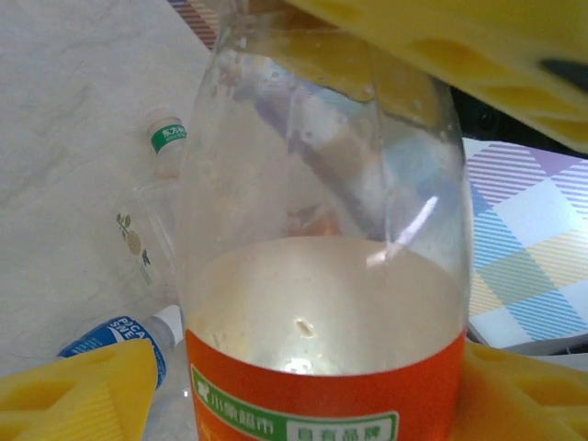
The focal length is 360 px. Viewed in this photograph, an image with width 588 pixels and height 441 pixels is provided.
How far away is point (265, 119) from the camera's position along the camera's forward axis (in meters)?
0.064

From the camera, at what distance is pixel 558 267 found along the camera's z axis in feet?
1.862

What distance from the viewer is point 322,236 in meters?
0.060

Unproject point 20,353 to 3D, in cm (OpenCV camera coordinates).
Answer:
(-19.2, 9.4, 25.5)

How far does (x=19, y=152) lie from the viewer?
0.322m

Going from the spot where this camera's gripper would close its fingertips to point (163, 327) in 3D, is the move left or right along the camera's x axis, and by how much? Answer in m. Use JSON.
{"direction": "left", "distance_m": 0.098}

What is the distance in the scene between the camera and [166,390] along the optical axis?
30.2cm

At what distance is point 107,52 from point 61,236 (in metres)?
0.263

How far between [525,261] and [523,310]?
104 mm

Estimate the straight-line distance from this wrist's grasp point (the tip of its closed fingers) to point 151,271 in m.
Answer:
0.285

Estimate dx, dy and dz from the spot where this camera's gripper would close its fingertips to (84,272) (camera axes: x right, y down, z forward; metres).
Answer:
(-0.176, 0.008, 0.215)

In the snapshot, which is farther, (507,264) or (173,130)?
(507,264)

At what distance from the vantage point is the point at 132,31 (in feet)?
1.619

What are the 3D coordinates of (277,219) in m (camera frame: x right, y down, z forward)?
(-0.002, 0.000, 0.062)

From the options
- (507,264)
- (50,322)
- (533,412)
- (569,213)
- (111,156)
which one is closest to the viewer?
(533,412)

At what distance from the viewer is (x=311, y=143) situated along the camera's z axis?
6.2 cm

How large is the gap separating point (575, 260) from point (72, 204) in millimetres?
683

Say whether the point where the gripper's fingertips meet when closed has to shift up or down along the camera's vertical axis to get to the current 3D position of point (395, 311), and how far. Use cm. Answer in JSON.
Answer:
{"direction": "up", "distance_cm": 2.0}

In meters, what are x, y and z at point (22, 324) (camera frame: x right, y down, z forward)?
(-0.197, 0.076, 0.264)

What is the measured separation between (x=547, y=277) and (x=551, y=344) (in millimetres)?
137

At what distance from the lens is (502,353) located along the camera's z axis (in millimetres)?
78

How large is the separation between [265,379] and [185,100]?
1.622 ft

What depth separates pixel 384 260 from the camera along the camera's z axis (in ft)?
0.198

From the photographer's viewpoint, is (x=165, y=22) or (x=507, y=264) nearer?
(x=165, y=22)

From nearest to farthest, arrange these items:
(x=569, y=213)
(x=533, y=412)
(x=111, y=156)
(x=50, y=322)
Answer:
(x=533, y=412) < (x=50, y=322) < (x=111, y=156) < (x=569, y=213)

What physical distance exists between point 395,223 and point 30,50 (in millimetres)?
469

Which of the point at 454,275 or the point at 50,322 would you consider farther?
the point at 50,322
